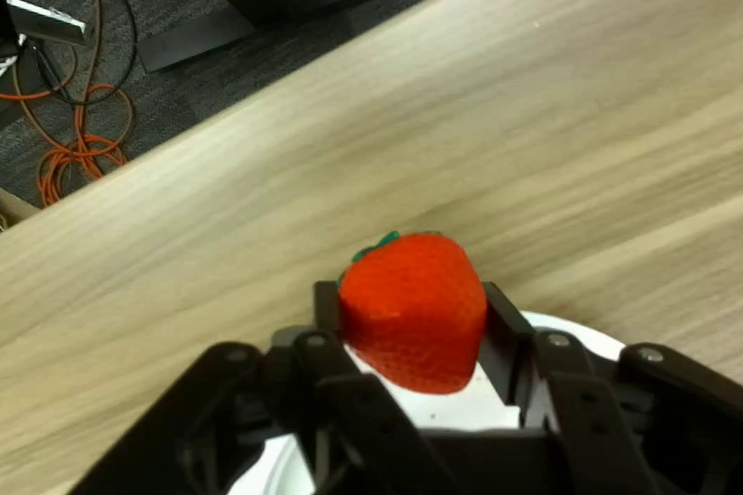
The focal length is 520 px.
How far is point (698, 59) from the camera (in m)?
0.194
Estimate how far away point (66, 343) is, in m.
0.237
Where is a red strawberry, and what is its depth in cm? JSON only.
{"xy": [411, 287], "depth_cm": 14.7}
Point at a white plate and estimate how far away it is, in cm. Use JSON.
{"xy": [468, 411], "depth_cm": 23.5}
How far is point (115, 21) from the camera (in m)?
1.240
